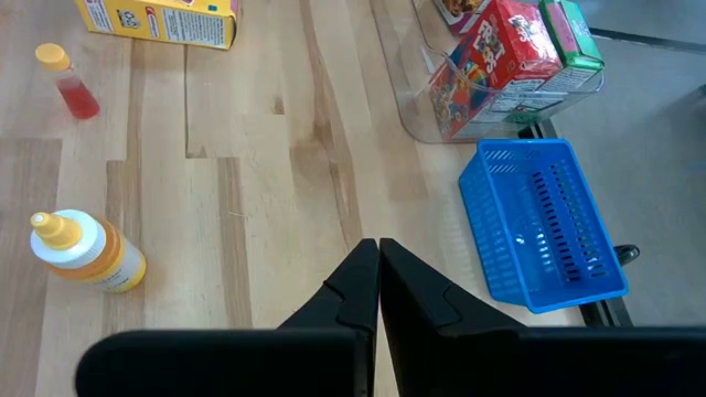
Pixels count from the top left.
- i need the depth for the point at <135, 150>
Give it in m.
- 0.290 meters
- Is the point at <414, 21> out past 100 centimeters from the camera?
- no
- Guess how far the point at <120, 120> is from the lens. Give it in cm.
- 29.6 centimeters
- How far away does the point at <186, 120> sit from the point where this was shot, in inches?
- 12.3 inches
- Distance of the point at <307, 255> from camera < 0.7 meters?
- yes
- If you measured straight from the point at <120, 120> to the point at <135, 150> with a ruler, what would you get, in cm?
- 3.0 centimeters
